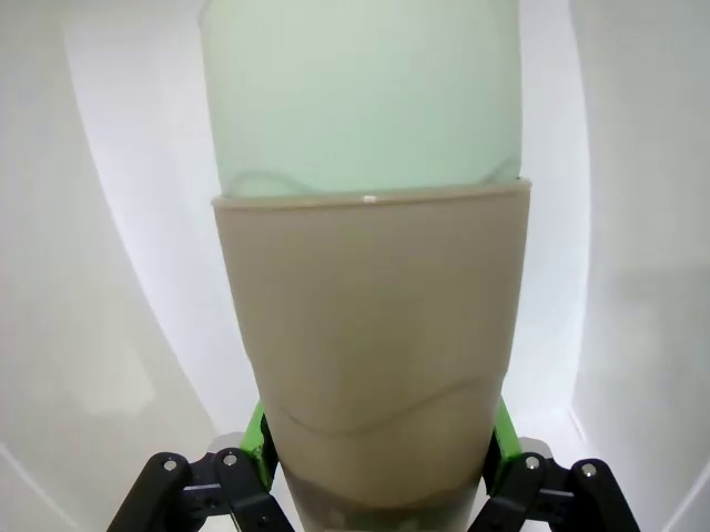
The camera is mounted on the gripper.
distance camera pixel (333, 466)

3.4 inches

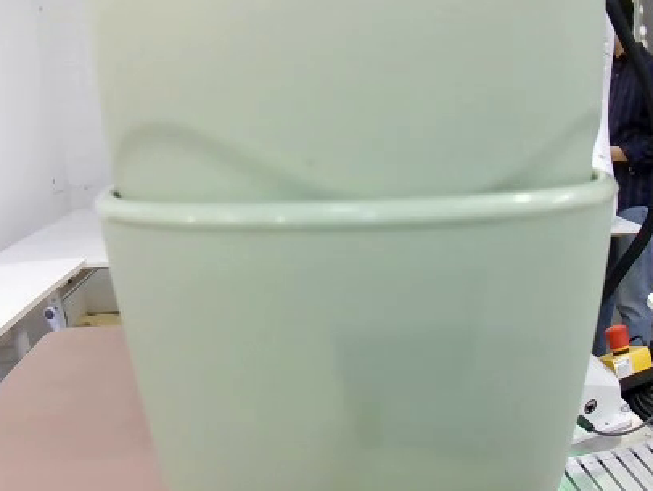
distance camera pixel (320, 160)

2.5 inches

